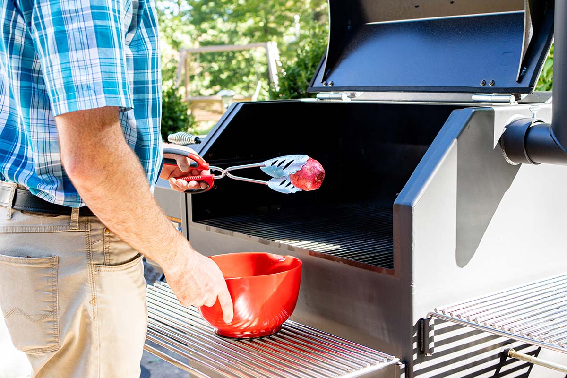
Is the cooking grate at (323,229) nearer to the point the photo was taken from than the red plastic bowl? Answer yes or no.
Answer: no
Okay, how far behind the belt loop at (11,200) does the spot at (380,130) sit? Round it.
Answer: 78 centimetres
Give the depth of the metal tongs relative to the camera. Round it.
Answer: 189 centimetres
